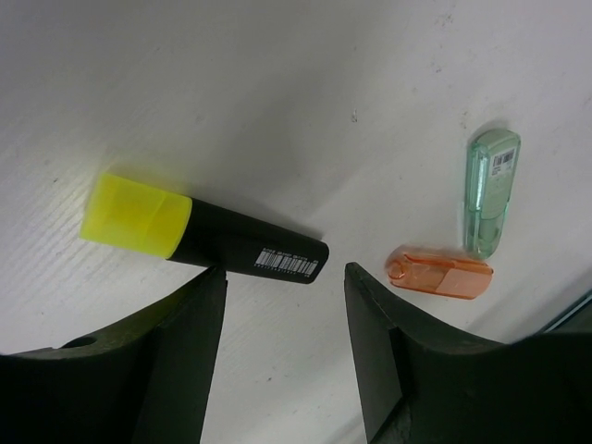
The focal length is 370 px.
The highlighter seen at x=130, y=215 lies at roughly 13.0 centimeters from the camera.
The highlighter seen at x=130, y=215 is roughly 2.6 centimeters across.
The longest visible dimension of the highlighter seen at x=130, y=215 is 10.6 centimeters.
